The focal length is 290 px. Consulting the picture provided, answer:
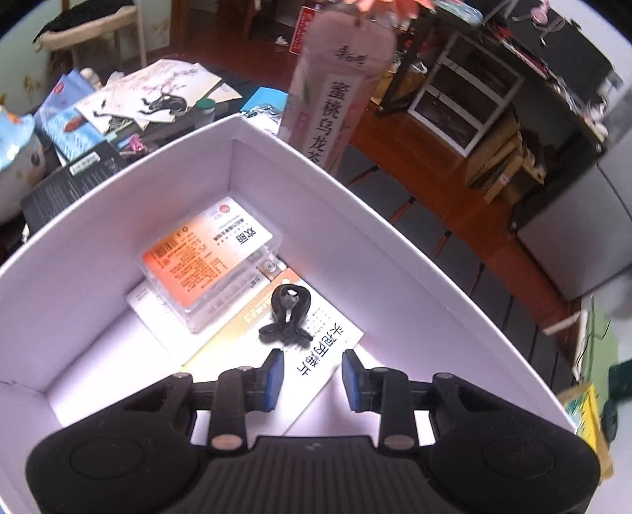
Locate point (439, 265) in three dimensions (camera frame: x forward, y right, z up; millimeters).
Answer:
(298, 135, 23)

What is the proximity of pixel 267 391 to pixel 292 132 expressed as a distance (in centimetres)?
18.9

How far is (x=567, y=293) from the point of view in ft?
3.690

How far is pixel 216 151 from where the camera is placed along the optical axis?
150 mm

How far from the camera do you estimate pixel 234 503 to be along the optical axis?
1.52 inches

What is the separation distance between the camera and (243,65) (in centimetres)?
131.0

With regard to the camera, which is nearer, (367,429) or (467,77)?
(367,429)

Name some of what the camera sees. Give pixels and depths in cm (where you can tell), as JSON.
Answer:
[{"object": "small black clip", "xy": [288, 316], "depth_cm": 18.7}, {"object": "paper leaflet", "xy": [316, 356], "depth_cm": 18.8}, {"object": "box", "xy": [118, 222], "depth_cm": 12.3}, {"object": "orange-labelled clear case", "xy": [205, 261]}]

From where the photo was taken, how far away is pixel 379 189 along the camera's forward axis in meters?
0.325

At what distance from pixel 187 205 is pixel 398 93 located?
1.545 m

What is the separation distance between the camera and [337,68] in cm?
14.8

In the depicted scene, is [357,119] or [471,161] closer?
[357,119]

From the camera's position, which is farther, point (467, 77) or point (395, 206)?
point (467, 77)

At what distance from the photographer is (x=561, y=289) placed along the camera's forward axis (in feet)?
3.754

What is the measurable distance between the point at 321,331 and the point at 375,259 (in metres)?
0.068

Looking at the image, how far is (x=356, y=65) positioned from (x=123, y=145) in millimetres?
240

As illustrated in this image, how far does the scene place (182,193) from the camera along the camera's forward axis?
154mm

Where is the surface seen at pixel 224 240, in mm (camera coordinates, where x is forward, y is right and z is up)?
(172, -54, 28)
